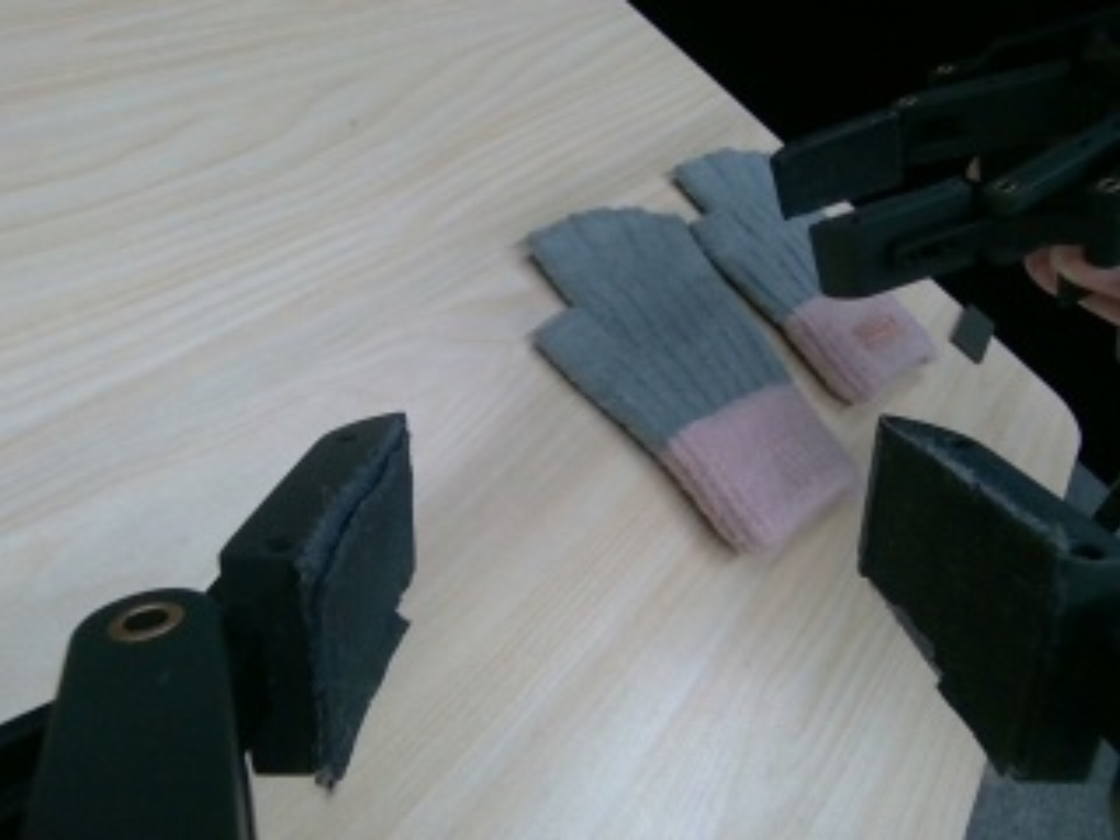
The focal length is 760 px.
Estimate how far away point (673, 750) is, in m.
0.23
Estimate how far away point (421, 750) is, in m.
0.20
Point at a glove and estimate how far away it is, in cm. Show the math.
Location: (652, 341)
Edge pixels: (565, 222), (792, 533)
Size in pixels = sqrt((792 - 565)**2 + (533 - 222)**2) = 385 px
Physical size ~ 15.4 cm
Depth = focal length * physical size / size in pixels = 760 * 15.4 / 385 = 30.4 cm
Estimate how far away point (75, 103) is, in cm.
26.1
